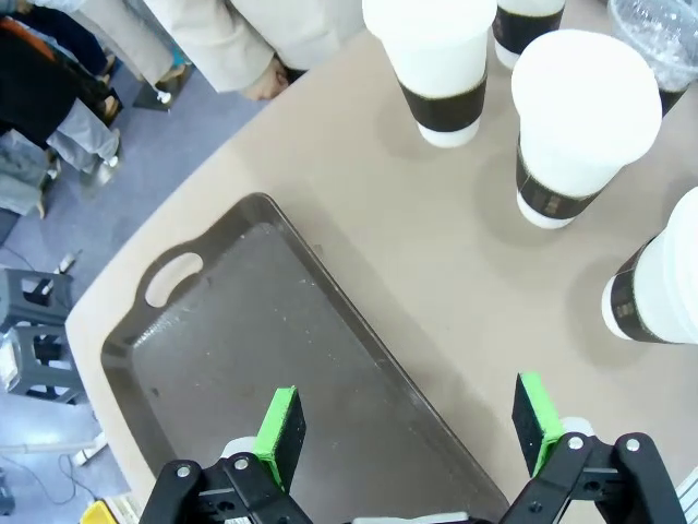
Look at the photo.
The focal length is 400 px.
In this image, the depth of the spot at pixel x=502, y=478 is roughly twenty-eight centimetres.
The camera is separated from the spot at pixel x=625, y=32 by eighteen centimetres.
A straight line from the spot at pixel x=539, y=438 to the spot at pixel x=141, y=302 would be forty-two centimetres long.
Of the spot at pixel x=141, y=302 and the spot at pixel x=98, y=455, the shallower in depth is the spot at pixel x=141, y=302.
